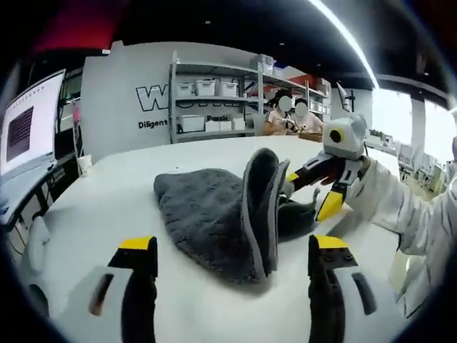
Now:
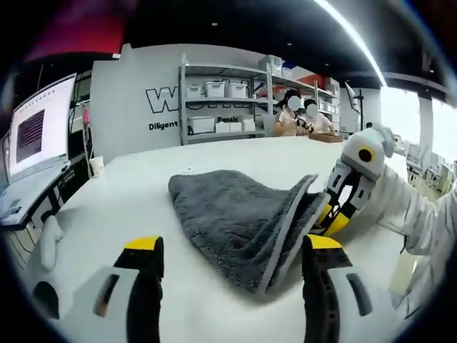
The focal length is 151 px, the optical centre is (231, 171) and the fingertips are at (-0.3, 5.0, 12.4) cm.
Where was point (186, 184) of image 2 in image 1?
[172, 183]
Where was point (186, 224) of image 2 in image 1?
[171, 227]
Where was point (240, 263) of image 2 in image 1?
[229, 264]
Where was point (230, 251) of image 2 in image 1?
[218, 254]
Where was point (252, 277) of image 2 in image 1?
[242, 276]
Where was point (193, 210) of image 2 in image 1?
[179, 210]
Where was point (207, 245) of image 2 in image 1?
[194, 249]
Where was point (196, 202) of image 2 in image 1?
[182, 202]
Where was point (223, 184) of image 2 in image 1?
[209, 183]
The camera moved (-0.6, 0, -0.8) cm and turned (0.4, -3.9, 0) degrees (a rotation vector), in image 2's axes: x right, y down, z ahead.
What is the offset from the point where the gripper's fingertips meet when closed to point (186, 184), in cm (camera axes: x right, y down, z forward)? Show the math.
In image 1: (172, 183)
Lens distortion: small
Without the rotation = (172, 183) rotated by (-0.4, 3.9, 0) degrees = (184, 184)
Parallax in x = 184 - 186 = -2 px, too small to triangulate
Depth ≈ 32.8 cm
Right of the camera ≈ -10.0 cm
Down from the camera ≈ 2.8 cm
From the fingertips = (right, down, depth) - fingertips = (-10.0, 2.8, 32.8) - (-0.3, 5.0, 12.4) = (-9.7, -2.2, 20.4) cm
Is that point where the fingertips would close? no
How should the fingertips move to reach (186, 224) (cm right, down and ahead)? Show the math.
In image 1: (171, 227)
Lens distortion: too large to triangulate
Depth ≈ 20.9 cm
Right of the camera ≈ -6.7 cm
Down from the camera ≈ 7.9 cm
From the fingertips = (right, down, depth) - fingertips = (-6.7, 7.9, 20.9) - (-0.3, 5.0, 12.4) = (-6.4, 2.9, 8.5) cm
Is that point where the fingertips would close? no
